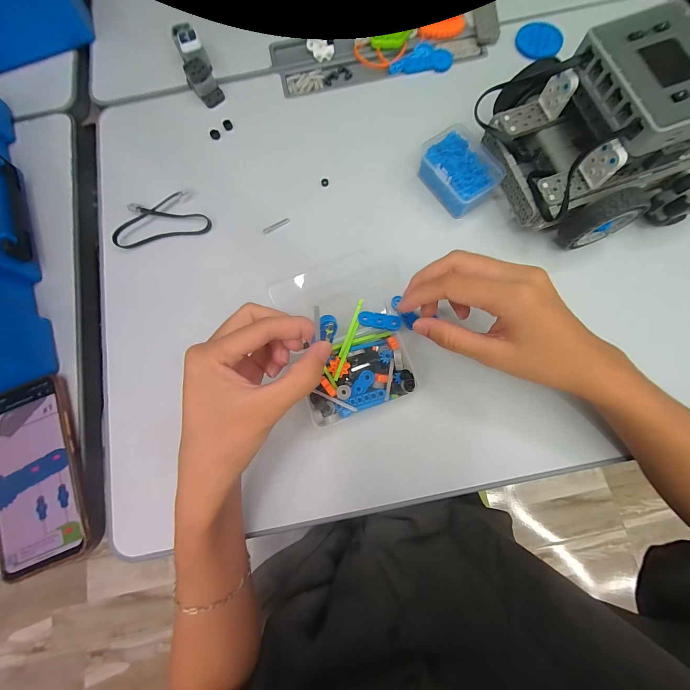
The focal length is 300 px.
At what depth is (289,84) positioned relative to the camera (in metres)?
0.350

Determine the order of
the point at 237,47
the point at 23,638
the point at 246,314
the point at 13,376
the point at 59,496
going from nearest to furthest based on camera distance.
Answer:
the point at 246,314 < the point at 59,496 < the point at 13,376 < the point at 237,47 < the point at 23,638

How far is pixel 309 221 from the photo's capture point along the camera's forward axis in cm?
31.4

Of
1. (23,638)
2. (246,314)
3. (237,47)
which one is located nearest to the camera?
(246,314)

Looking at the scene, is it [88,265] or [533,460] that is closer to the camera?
[533,460]

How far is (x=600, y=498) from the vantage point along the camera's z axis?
796 millimetres

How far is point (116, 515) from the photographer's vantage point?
0.267 m

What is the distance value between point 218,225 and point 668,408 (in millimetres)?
412

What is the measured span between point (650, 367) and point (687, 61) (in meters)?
0.370

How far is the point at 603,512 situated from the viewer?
2.592ft

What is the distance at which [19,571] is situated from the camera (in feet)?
0.786

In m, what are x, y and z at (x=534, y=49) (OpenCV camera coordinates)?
(0.216, -0.336, 0.337)

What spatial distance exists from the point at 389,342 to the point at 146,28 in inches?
23.30

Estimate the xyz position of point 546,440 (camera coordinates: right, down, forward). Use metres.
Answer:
(0.176, 0.084, 0.259)

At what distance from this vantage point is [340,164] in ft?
1.088

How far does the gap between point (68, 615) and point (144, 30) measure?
4.274ft

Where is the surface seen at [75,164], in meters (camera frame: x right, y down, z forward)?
(-0.312, -0.210, 0.343)

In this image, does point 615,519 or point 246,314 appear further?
point 615,519

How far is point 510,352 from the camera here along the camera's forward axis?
0.647 ft

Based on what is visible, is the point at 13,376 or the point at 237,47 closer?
the point at 13,376

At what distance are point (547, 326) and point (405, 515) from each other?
0.961 ft

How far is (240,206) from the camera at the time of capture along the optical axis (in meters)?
0.320

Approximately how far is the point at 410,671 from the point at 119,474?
0.960ft
